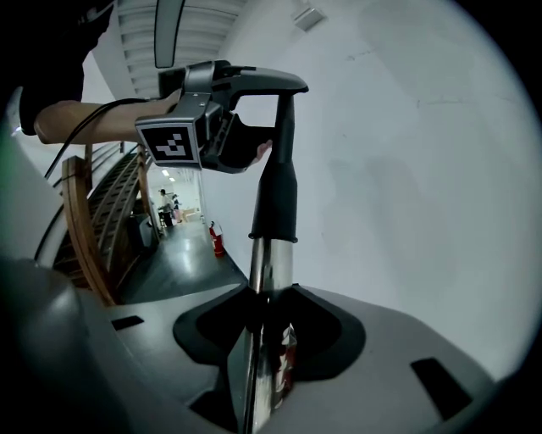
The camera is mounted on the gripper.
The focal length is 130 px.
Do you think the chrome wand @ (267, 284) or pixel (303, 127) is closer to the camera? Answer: chrome wand @ (267, 284)
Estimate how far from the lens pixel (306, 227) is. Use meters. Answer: 0.357
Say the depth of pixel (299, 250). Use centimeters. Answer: 39.7
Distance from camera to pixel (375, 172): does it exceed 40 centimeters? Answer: no
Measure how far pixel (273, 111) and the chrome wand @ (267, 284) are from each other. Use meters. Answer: 0.521
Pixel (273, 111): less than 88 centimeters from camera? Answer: yes
